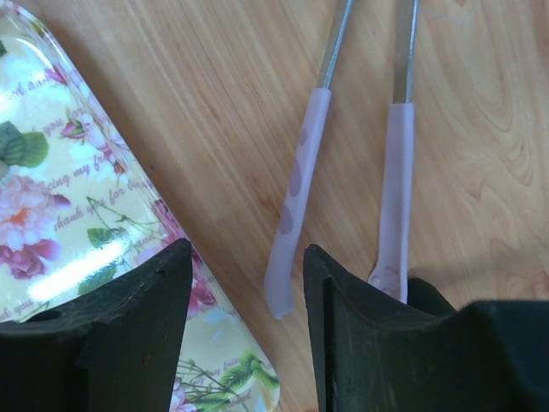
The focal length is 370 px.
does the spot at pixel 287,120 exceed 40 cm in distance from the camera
no
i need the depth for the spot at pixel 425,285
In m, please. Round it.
about 0.18 m
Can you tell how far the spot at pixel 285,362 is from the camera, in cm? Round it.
about 19 cm
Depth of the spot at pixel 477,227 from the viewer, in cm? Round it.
about 19 cm
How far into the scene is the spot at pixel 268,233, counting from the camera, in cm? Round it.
about 17 cm
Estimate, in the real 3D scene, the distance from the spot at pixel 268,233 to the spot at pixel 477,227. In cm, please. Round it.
about 11 cm
